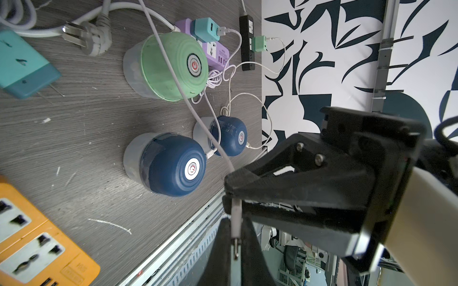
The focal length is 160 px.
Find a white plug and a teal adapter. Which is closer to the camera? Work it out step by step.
White plug: pixel (91, 36), depth ≈ 18.7 cm
Teal adapter: pixel (204, 27), depth ≈ 29.4 cm
Compare the depths: 18.7 < 29.4
Answer: white plug
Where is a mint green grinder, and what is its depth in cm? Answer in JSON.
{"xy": [147, 73], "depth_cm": 21.4}
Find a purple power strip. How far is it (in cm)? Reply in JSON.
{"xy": [217, 53], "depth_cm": 39.2}
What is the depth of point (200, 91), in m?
0.24
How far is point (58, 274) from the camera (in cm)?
17.7
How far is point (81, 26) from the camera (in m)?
0.18
